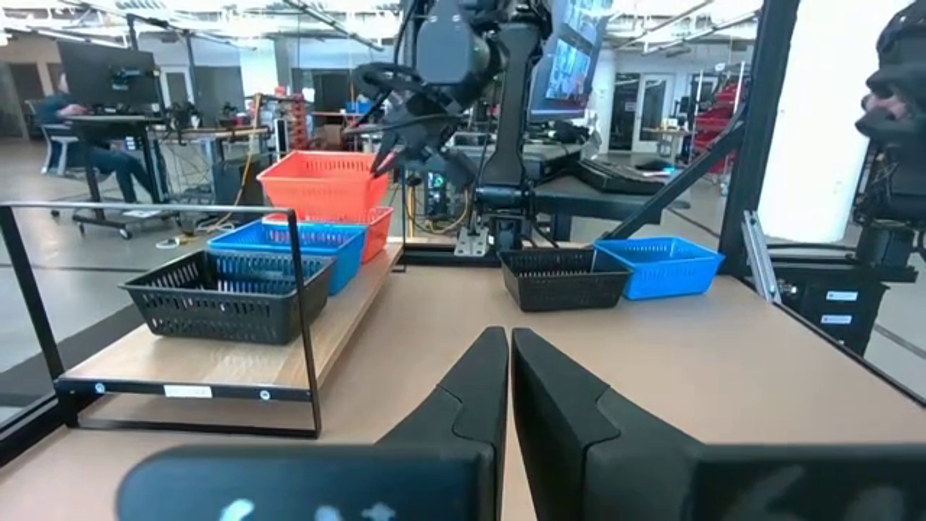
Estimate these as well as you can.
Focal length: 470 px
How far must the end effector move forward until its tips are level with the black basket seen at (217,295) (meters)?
0.271m.
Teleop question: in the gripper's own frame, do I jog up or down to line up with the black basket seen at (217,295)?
Down.
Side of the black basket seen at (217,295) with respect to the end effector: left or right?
Left.
